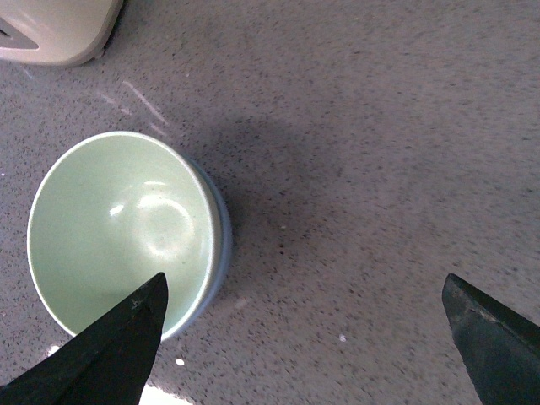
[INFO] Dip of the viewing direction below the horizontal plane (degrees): 74
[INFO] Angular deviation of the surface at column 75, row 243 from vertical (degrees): 14
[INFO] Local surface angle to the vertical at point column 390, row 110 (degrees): 90
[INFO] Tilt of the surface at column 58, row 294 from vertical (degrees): 13
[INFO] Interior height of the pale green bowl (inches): 3.0
